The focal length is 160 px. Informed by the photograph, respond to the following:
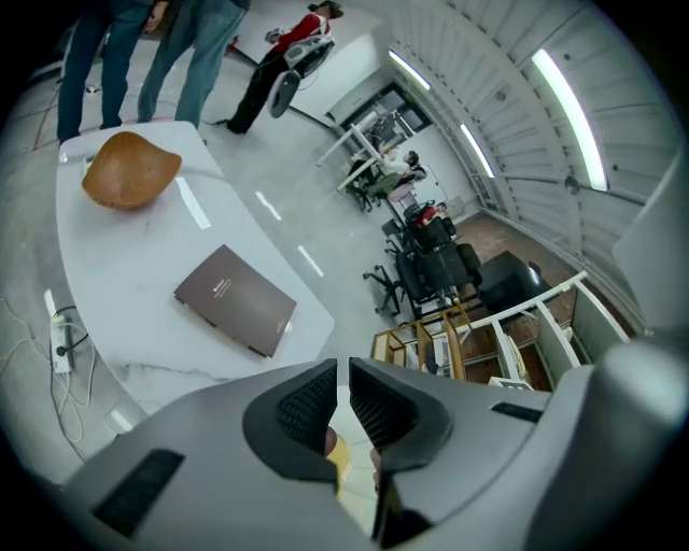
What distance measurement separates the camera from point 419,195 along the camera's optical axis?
484.1 centimetres

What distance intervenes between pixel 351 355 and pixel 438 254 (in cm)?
150.9

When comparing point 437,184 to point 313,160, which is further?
point 437,184

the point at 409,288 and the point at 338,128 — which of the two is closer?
the point at 409,288

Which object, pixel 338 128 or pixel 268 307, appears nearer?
pixel 268 307

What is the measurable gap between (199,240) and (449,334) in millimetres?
1340

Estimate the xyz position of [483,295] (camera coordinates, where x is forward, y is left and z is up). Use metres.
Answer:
(1.662, -1.756, -0.243)

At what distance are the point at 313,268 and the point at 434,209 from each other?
3.413 metres

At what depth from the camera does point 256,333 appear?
33.1 centimetres

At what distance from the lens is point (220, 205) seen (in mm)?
401

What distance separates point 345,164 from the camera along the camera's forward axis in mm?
3101

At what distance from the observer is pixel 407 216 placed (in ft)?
12.135

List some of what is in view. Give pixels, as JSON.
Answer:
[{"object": "brown rounded bowl", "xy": [130, 178]}, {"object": "power strip", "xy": [56, 338]}]

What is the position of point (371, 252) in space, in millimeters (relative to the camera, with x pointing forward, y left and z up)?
(2312, -407, 343)

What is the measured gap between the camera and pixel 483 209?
13.094 ft

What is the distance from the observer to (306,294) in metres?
0.526

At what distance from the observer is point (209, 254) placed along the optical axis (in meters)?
0.335

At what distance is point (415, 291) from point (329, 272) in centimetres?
83.7
